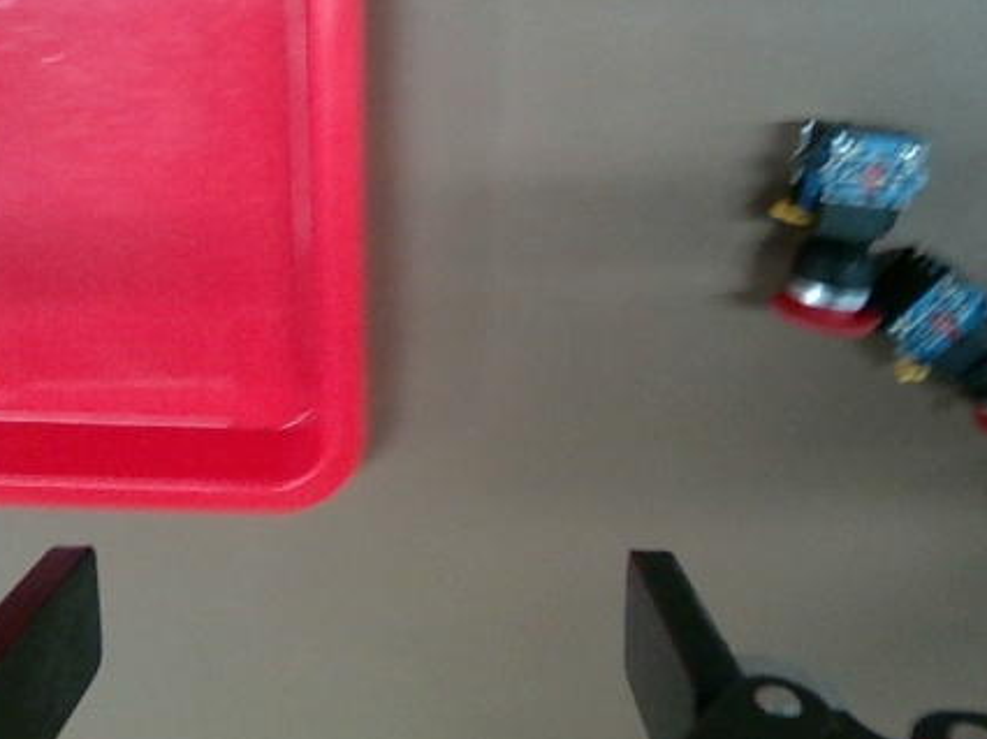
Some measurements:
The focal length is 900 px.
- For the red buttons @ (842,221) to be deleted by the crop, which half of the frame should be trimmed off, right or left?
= right
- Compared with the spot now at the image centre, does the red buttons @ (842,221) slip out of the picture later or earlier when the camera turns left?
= earlier
